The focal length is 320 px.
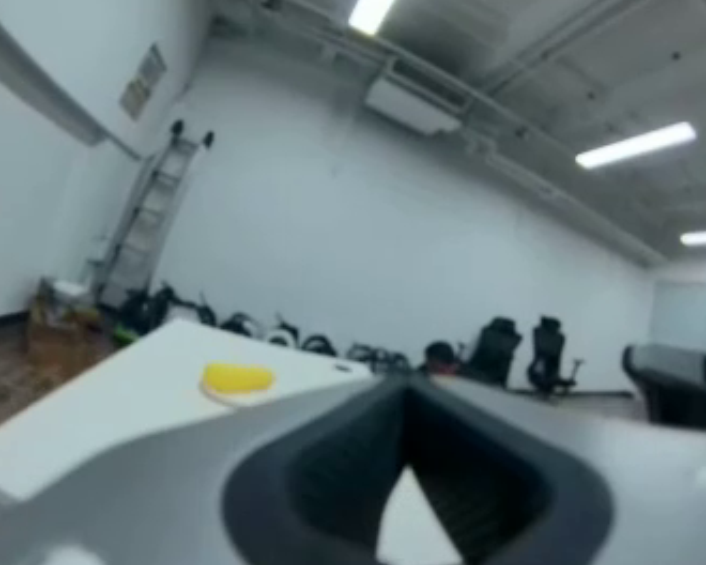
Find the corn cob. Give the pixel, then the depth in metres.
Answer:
(238,377), 0.648 metres

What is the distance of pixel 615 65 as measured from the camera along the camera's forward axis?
6.932 ft

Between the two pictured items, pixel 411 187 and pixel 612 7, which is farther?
pixel 411 187

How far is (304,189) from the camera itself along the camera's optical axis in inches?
129.60

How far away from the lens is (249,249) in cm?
319.1

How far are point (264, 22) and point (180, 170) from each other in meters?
1.79

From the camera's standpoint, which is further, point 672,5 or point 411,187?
point 411,187

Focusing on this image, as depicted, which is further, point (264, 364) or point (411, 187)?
point (411, 187)

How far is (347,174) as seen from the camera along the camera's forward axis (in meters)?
3.40

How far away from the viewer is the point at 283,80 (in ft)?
10.12

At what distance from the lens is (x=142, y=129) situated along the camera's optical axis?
249.4cm

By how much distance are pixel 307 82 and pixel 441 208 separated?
218.6cm

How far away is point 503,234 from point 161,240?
4.04 meters

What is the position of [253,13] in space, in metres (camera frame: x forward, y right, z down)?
(2.448, -1.082, -2.523)

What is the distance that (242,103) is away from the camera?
301.0cm

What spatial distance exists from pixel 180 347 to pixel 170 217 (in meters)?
2.59

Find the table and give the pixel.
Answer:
(84,422)

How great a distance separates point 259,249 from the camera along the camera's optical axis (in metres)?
3.22

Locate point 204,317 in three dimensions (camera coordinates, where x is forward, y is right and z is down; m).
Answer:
(2.787, -1.286, 0.330)
